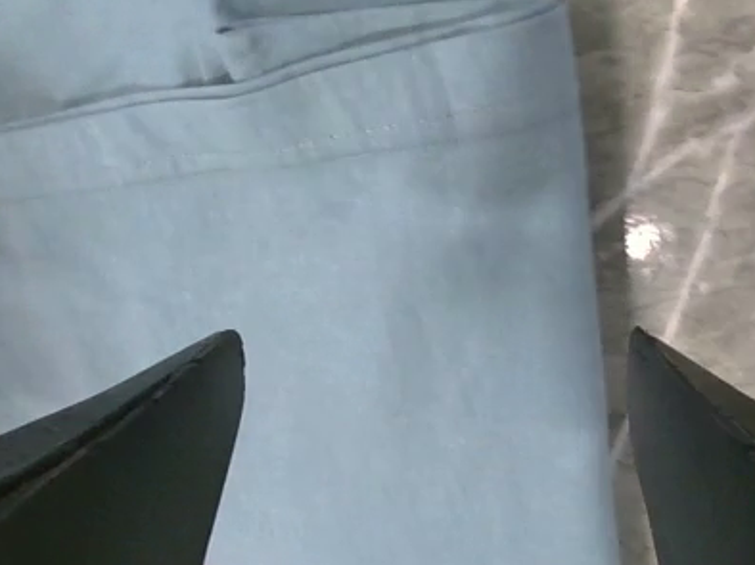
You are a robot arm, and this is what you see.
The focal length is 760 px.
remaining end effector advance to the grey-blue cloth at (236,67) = 3.7 inches
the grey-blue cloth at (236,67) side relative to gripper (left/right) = left
